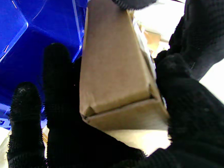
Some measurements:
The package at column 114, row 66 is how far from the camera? 6.9 cm
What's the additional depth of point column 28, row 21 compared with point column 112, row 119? 21.4 cm
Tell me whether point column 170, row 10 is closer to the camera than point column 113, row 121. no
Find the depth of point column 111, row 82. 6.5 cm
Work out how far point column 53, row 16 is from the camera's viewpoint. 23.6 cm
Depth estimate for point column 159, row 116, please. 6.6 cm
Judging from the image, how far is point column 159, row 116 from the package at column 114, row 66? 3.1 cm
